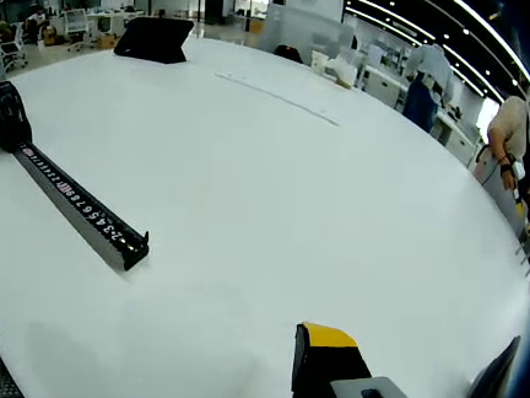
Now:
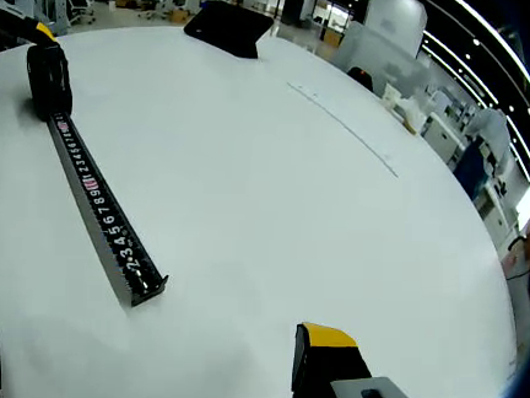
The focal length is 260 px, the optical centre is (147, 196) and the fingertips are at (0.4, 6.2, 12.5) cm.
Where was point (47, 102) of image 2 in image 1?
[9, 135]
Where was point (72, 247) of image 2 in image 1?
[61, 240]
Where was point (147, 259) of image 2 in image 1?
[128, 228]
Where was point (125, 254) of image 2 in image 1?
[108, 230]
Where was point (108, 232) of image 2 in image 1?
[89, 218]
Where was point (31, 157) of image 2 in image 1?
[4, 180]
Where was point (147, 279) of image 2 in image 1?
[132, 243]
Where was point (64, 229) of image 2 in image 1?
[49, 229]
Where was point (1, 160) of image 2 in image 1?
out of view
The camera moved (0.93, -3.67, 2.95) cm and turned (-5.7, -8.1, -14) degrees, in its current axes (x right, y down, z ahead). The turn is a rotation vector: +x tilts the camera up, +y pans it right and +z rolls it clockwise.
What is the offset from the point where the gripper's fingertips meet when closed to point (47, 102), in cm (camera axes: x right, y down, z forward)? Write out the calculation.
In image 1: (9, 135)
Lens distortion: too large to triangulate
Depth ≈ 27.0 cm
Right of the camera ≈ -11.6 cm
Down from the camera ≈ -10.9 cm
From the fingertips = (right, down, depth) − fingertips = (-11.6, -10.9, 27.0) − (0.4, 6.2, 12.5) = (-12.0, -17.1, 14.5) cm
Would the fingertips close on that exact spot? no
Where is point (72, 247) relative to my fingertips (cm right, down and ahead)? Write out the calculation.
In image 1: (61, 240)
Lens distortion: small
Without the rotation = (61, 240) rotated by (5.7, 8.1, 14) degrees = (96, 196)
Parallax in y = 196 − 247 = -51 px
Pixels from centre = 196 − 196 = 0 px
Depth = (focal length × move down − pixels from centre × move ahead) ÷ parallax = (260 × (-3.67) − 0 × 2.95) ÷ (-51) = (-954.2 − 0) ÷ (-51) = -954.2 ÷ (-51) = 18.7 cm
Right of the camera ≈ -5.6 cm
Down from the camera ≈ 3.8 cm
From the fingertips = (right, down, depth) − fingertips = (-5.6, 3.8, 18.7) − (0.4, 6.2, 12.5) = (-6.0, -2.4, 6.2) cm
Would the fingertips close on that exact spot? no
